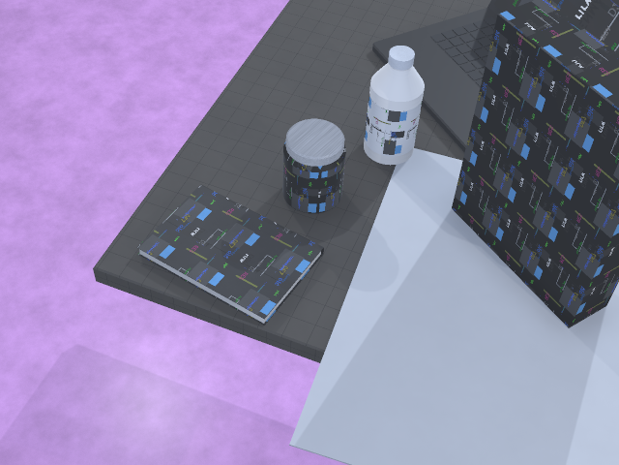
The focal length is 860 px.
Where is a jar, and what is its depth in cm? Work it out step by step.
Location: (313, 166)
Opposite edges: (312, 213), (316, 119)
Span in pixels = √((316 − 312)² + (213 − 119)²) = 94 px
True span ≈ 11.2 cm
Depth = focal length × true span / span in pixels = 860 × 11.2 / 94 = 102.5 cm
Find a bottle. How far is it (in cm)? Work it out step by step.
Location: (394, 108)
Opposite edges: (369, 102), (420, 108)
Span in pixels = √((420 − 369)² + (108 − 102)²) = 51 px
True span ≈ 6.2 cm
Depth = focal length × true span / span in pixels = 860 × 6.2 / 51 = 104.5 cm
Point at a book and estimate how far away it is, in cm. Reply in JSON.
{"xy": [231, 253], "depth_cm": 99.0}
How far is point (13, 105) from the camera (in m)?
2.174
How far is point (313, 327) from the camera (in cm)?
94.3
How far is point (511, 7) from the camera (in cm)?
128.7
